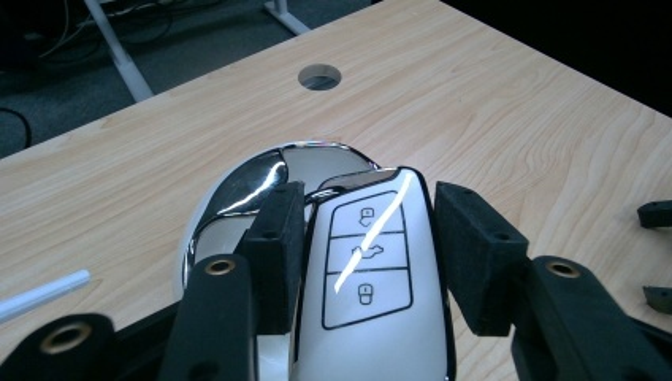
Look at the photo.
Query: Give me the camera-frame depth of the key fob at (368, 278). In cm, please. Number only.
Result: 8.4
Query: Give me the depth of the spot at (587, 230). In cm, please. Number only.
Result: 28.2
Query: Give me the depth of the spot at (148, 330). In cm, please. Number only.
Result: 6.3
